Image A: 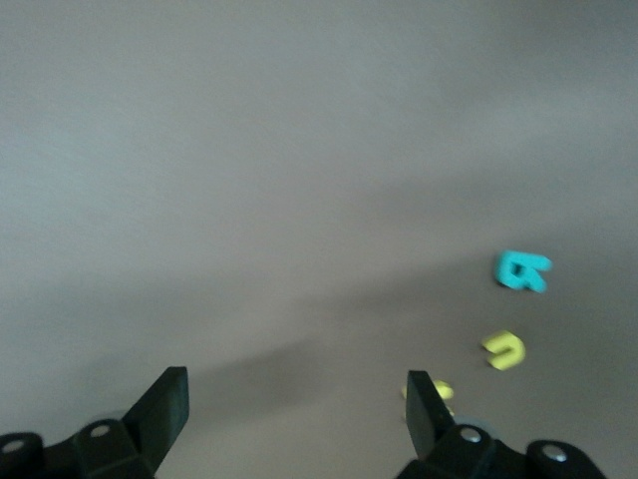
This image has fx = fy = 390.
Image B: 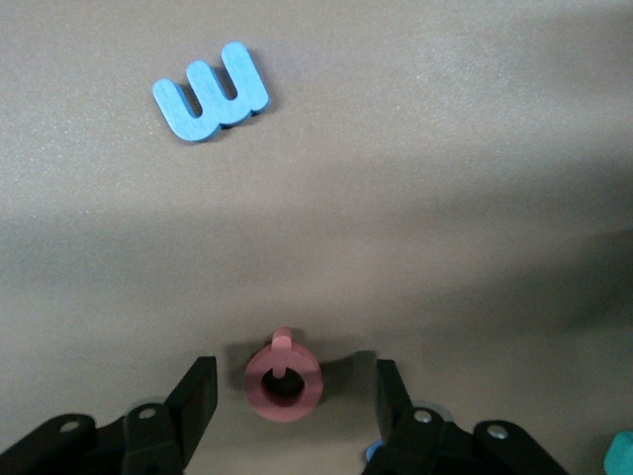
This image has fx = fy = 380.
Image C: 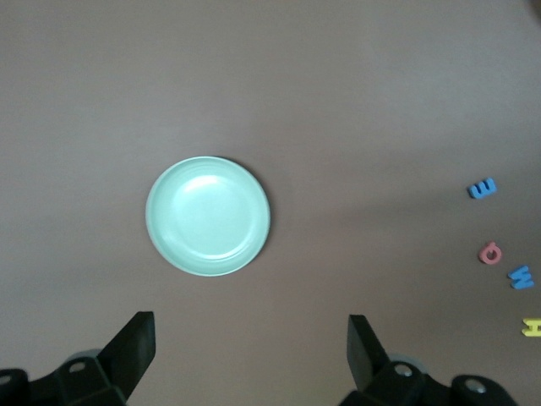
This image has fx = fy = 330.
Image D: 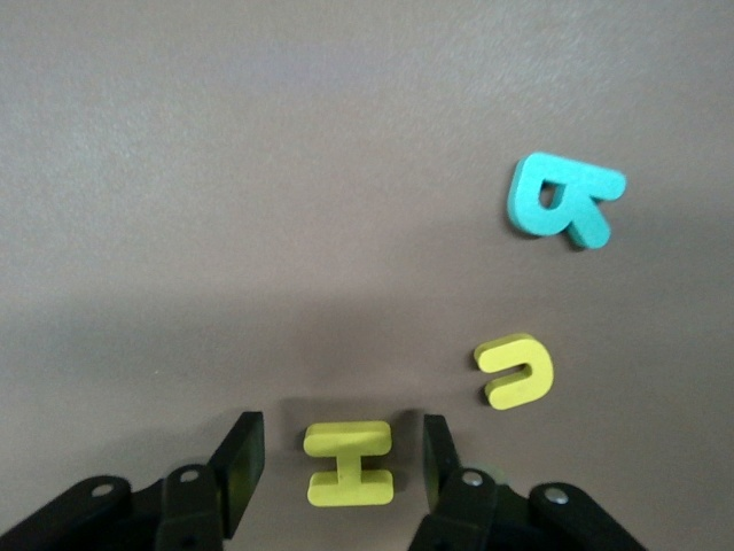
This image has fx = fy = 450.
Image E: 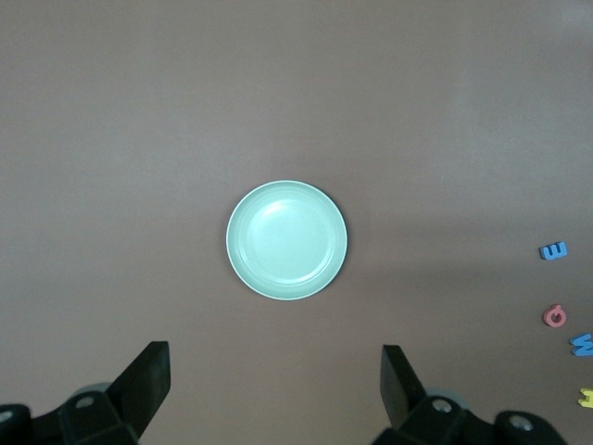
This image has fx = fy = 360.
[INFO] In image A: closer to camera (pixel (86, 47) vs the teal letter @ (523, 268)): pixel (86, 47)
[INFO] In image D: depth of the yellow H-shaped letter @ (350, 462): 159 millimetres
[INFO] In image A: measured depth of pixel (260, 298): 266 millimetres
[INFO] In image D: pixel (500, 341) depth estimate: 157 millimetres
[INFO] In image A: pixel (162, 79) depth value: 237 millimetres
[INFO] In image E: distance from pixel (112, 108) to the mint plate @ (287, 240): 374 millimetres
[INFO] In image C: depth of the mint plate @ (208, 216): 555 millimetres
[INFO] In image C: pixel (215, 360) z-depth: 608 millimetres
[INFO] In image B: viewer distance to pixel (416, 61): 139 millimetres
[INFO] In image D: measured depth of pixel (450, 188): 149 millimetres
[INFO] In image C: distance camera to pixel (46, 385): 102 millimetres
